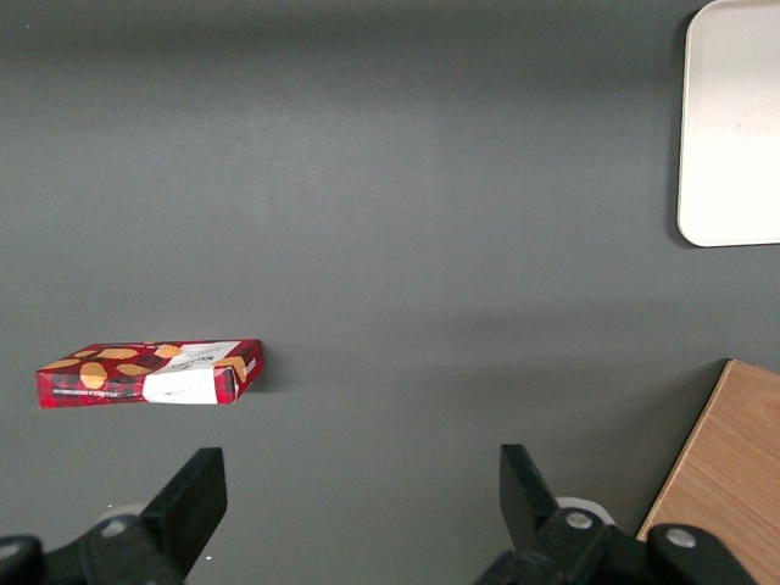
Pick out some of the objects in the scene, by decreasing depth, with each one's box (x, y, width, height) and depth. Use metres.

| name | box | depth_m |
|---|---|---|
| white plastic tray | [678, 0, 102, 246] | 0.541 |
| red plaid cookie box | [35, 339, 228, 69] | 0.470 |

